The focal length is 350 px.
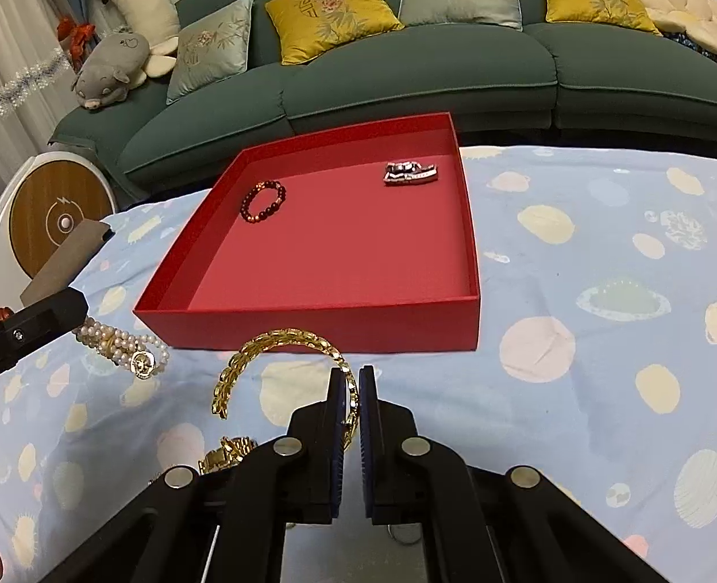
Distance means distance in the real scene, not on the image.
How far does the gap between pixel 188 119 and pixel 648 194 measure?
44.75 inches

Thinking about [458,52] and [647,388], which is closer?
[647,388]

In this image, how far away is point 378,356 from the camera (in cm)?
21.2

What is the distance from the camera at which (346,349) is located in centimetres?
21.4

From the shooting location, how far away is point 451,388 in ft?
0.613

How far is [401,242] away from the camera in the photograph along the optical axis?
27.4 cm

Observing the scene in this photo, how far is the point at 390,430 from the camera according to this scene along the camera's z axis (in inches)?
3.57

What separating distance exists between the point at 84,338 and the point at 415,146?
1.095ft

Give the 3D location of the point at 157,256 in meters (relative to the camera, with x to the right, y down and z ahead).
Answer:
(-0.234, -0.040, 0.364)

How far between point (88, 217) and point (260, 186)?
1015mm

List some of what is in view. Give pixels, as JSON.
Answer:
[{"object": "gold chain bracelet", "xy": [288, 341]}]

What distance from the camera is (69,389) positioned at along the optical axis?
0.859 feet

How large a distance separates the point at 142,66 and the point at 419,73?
116.7 centimetres

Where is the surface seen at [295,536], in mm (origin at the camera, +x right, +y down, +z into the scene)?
(-33, 129, 151)

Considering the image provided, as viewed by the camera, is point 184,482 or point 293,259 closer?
point 184,482

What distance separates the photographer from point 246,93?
87.5 cm

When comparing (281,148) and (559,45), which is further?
(559,45)

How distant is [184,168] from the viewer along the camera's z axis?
0.997 m
